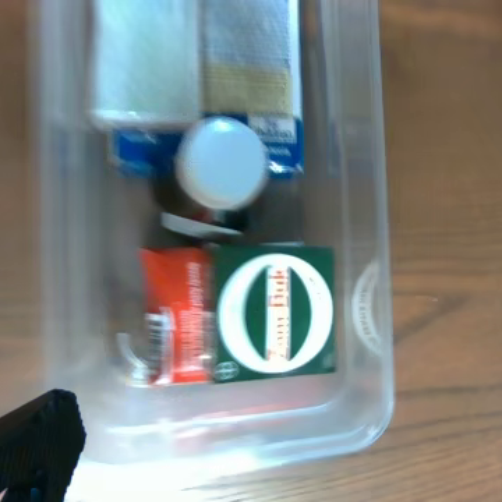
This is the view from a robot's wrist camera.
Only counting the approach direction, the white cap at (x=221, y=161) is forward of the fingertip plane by 3.3 inches.
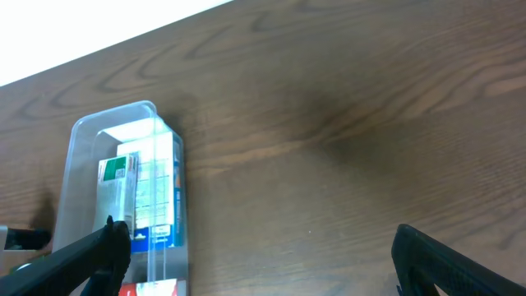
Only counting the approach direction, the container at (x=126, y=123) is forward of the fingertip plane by 11.7 inches.
